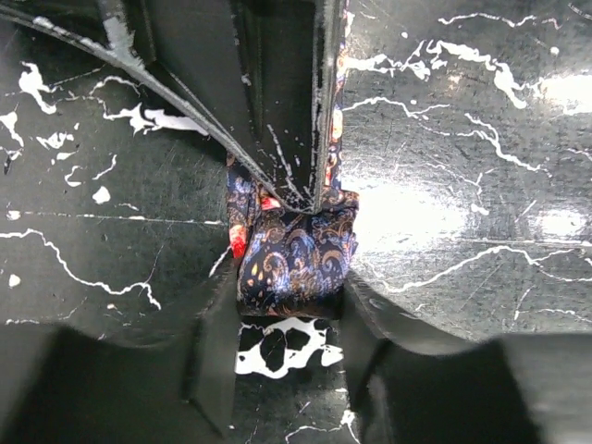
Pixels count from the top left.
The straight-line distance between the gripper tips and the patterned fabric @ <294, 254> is 27mm.
